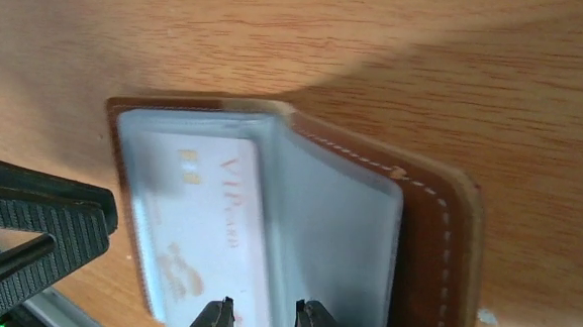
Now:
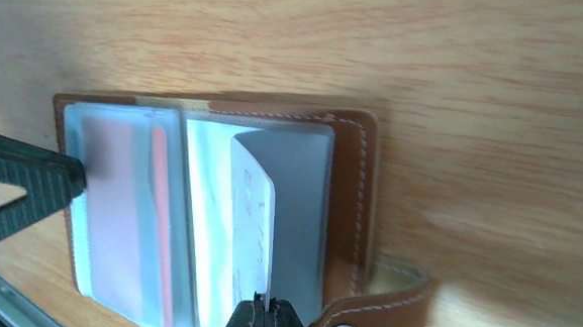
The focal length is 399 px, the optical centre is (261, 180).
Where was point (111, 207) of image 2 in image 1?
[195, 226]
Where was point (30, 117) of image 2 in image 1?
[82, 113]
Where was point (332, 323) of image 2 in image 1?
moved
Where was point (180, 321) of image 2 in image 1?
out of view
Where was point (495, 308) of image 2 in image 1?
out of view
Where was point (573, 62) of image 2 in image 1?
out of view
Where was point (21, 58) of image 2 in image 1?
[70, 44]
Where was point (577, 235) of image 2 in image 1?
out of view
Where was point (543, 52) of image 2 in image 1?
out of view
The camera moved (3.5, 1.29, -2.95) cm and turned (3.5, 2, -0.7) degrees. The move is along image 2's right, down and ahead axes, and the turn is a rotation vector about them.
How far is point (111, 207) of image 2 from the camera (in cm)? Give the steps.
Same point in image 1: (195, 226)
Lens distortion: small
Without the rotation = (195, 226) rotated by (-3.5, -2, 0.7) degrees = (179, 250)
Disparity in x = 179 - 111 = 68 px
Pixels from centre = 179 - 261 = -82 px
Depth = (focal length * move right - pixels from centre * move ahead) / disparity = (399 * 3.5 - (-82) * (-2.95)) / 68 = (1396.5 - 241.9) / 68 = 1154.6 / 68 = 17.0 cm
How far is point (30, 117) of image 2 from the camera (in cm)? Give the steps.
Same point in image 1: (82, 113)
Lens distortion: small
Without the rotation = (82, 113) rotated by (-3.5, -2, 0.7) degrees = (67, 135)
Disparity in x = 67 - 30 = 37 px
Pixels from centre = 67 - 261 = -194 px
Depth = (focal length * move right - pixels from centre * move ahead) / disparity = (399 * 3.5 - (-194) * (-2.95)) / 37 = (1396.5 - 572.3) / 37 = 824.2 / 37 = 22.3 cm
